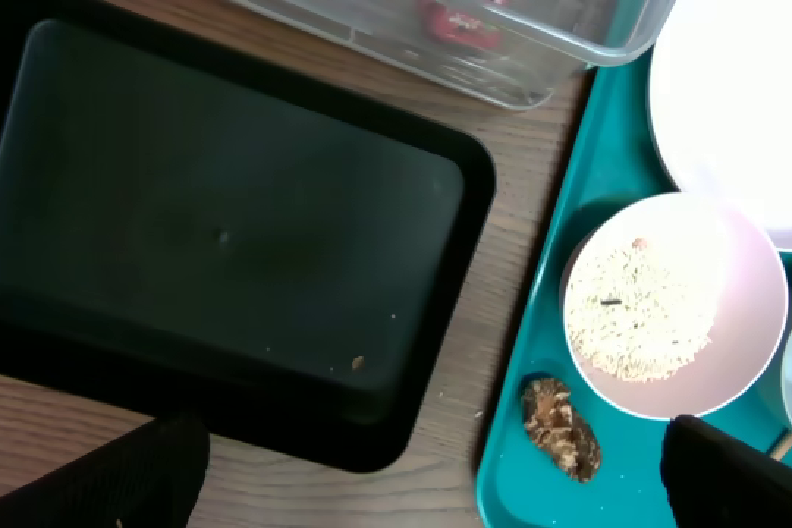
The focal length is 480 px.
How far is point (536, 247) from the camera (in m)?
0.286
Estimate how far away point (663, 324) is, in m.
0.273
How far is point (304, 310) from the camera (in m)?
0.277
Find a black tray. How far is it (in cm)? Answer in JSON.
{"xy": [217, 251], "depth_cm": 27.0}
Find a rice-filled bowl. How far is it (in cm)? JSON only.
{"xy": [671, 307], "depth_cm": 27.4}
